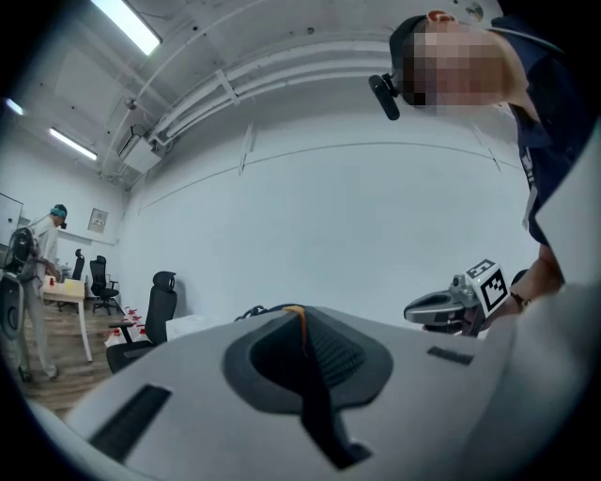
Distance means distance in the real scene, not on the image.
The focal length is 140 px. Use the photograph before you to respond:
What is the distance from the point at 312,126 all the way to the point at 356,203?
84.7cm

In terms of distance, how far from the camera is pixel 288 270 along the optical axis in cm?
83.6

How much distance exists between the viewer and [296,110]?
117.1 centimetres

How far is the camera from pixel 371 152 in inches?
34.06

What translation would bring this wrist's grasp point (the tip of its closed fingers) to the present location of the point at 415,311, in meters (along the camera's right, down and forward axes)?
(0.195, 0.076, 0.087)

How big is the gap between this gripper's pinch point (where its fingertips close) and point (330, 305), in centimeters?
71.6

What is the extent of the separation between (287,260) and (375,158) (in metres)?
0.92

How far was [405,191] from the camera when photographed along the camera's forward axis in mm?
754

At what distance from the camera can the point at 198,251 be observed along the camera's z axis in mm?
1061

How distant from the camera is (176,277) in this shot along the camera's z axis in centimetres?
108.6

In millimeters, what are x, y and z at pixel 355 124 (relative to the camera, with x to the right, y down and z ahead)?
(452, -962, 955)

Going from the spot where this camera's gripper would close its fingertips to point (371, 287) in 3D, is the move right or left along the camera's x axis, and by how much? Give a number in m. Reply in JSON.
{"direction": "right", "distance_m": 0.370}

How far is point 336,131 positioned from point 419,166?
0.69m

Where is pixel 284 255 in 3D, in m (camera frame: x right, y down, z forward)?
(-0.107, 0.098, 0.863)

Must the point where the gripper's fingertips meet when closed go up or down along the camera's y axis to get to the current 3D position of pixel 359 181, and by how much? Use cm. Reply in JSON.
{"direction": "up", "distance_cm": 42.4}

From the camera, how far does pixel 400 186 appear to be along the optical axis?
767 mm

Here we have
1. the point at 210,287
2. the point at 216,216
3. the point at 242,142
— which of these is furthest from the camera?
the point at 242,142

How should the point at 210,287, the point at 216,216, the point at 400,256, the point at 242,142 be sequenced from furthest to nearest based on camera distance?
the point at 242,142 > the point at 216,216 > the point at 210,287 > the point at 400,256

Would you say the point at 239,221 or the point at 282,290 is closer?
the point at 282,290

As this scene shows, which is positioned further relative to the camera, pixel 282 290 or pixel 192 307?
pixel 192 307

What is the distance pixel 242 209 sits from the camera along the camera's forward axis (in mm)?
1023

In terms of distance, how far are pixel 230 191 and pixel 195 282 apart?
82.8 centimetres

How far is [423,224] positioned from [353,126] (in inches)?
37.04

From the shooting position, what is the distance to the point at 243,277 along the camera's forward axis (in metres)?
0.90

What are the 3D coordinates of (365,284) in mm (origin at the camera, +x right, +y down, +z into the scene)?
(349, 245, 713)

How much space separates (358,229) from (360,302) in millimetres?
410

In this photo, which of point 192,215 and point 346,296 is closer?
point 346,296
